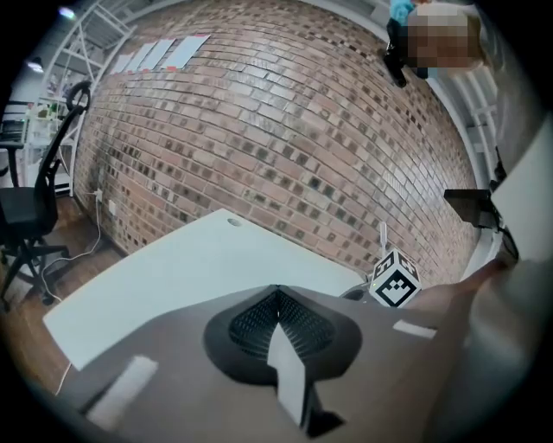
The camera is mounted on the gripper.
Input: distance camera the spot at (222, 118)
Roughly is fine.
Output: Estimated at 465 mm.
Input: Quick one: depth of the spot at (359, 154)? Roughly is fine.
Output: Roughly 509 mm.
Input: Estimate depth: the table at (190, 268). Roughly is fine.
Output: Looks like 206 mm.
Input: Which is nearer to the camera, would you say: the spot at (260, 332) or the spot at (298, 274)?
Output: The spot at (260, 332) is in front.
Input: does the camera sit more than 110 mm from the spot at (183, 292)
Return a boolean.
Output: true
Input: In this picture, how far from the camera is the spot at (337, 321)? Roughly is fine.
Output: The spot at (337, 321) sits about 50 mm away.
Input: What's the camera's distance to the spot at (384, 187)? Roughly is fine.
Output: The depth is 547 mm.
